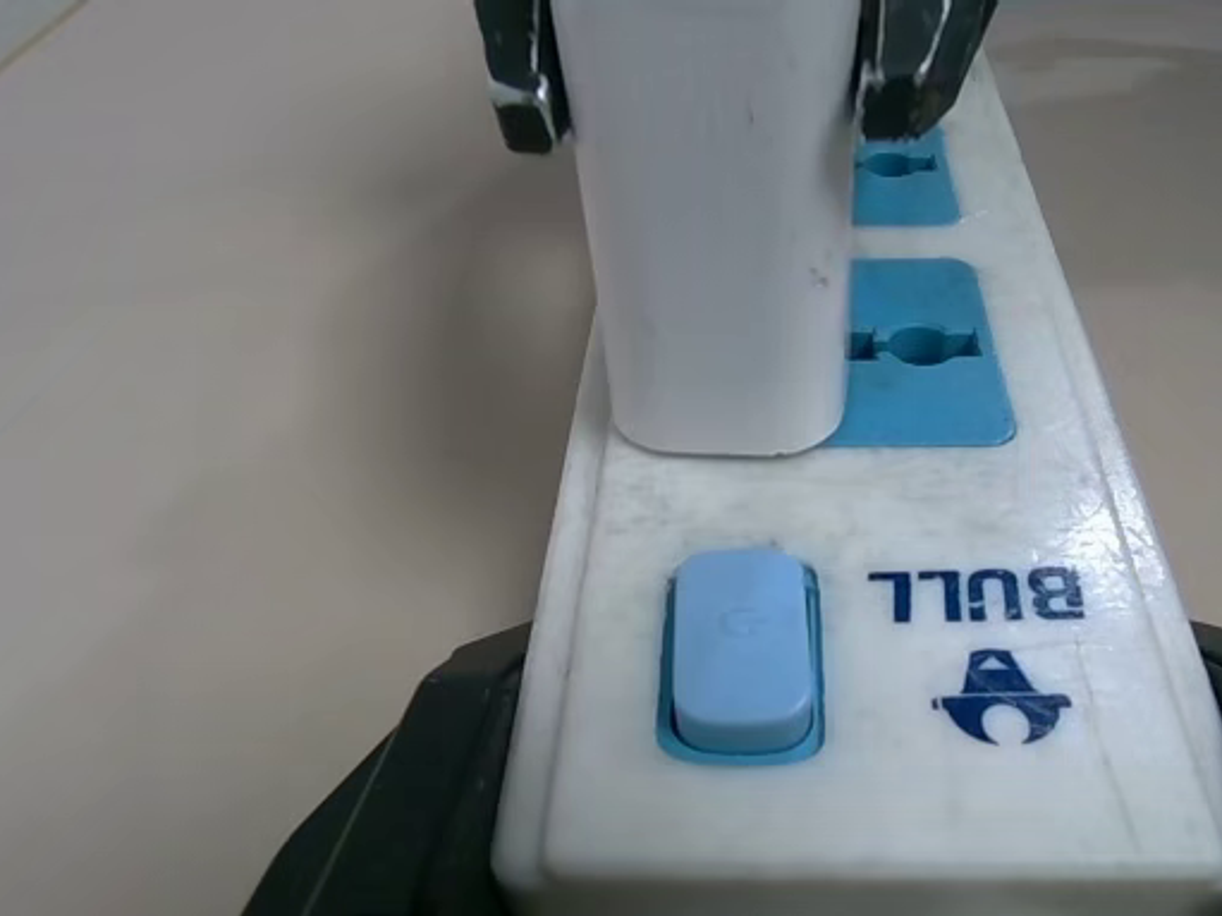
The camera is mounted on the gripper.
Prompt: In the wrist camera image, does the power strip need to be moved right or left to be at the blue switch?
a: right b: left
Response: b

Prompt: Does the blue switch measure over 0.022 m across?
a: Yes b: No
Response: b

